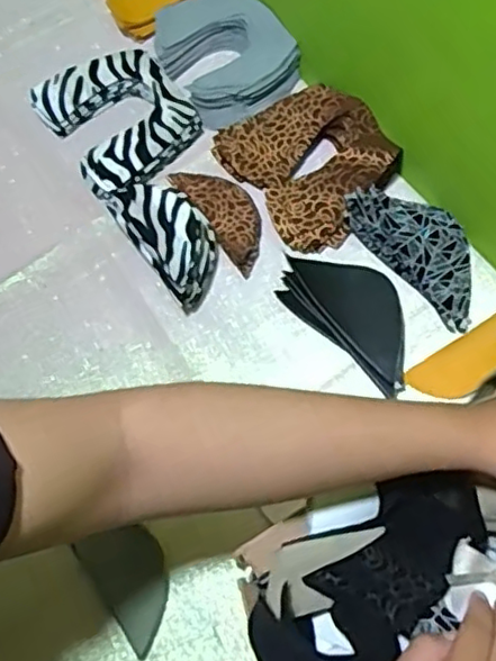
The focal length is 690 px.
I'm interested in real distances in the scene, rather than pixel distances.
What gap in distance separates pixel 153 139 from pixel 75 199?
0.095m

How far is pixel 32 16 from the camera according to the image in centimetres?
77.0

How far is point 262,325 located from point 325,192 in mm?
135

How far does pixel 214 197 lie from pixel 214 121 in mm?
102

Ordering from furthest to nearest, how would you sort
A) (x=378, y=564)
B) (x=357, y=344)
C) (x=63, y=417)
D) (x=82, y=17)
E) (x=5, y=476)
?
1. (x=82, y=17)
2. (x=357, y=344)
3. (x=378, y=564)
4. (x=63, y=417)
5. (x=5, y=476)

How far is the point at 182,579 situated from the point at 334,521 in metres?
0.153

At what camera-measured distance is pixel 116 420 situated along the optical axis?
362mm

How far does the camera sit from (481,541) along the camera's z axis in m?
0.473

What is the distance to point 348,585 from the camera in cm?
43.8

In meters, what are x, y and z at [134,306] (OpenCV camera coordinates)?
(-0.103, -0.024, 0.635)

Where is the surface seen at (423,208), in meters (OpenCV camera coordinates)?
(0.163, -0.115, 0.638)

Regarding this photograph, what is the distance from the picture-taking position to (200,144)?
68.3 cm

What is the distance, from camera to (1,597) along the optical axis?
0.535 metres

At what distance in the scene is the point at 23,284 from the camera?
0.642 metres

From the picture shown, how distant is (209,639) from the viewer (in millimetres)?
540

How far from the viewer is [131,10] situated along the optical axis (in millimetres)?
733

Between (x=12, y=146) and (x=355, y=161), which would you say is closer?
(x=355, y=161)

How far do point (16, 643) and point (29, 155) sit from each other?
16.93 inches

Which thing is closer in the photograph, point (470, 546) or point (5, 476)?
point (5, 476)

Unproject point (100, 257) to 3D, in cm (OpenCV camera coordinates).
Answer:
(-13.8, -7.0, 64.8)

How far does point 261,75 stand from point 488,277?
0.977 ft

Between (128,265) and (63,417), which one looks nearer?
(63,417)

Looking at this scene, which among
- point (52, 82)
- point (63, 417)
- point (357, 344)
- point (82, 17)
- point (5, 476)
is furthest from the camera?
point (82, 17)
